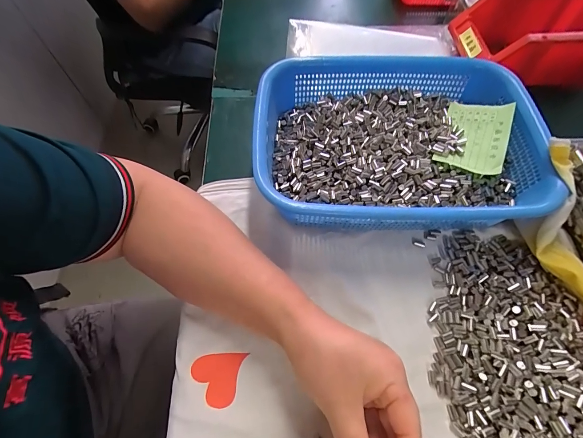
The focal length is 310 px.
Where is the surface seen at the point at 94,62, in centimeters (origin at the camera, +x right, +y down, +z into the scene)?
(-58.1, -45.9, 89.3)

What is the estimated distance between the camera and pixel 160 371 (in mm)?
388

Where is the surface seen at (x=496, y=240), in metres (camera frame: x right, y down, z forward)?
(0.216, 0.022, 0.329)

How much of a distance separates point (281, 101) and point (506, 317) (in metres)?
0.32

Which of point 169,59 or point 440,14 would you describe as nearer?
point 440,14

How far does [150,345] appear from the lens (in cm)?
39.2

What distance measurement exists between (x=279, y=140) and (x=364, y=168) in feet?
0.34

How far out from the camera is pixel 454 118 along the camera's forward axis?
0.35m

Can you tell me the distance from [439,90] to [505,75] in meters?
0.07

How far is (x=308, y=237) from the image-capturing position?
12.77 inches

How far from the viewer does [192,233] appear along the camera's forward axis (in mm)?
262

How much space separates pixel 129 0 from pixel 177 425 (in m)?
0.77

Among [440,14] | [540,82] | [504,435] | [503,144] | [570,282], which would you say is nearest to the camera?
[504,435]

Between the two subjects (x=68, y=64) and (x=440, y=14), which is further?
(x=68, y=64)

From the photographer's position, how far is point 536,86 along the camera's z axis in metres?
0.41

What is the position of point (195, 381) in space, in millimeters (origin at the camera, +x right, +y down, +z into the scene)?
(-82, 139, 263)

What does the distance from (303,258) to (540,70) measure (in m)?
0.39

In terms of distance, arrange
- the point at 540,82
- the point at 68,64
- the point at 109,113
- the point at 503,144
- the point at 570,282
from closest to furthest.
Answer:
the point at 570,282, the point at 503,144, the point at 540,82, the point at 68,64, the point at 109,113

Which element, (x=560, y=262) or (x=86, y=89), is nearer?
(x=560, y=262)

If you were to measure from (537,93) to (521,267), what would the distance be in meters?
0.27

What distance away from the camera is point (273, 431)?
248mm

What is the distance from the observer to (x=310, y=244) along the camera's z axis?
1.054 ft

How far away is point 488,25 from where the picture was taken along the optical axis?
44.6 centimetres
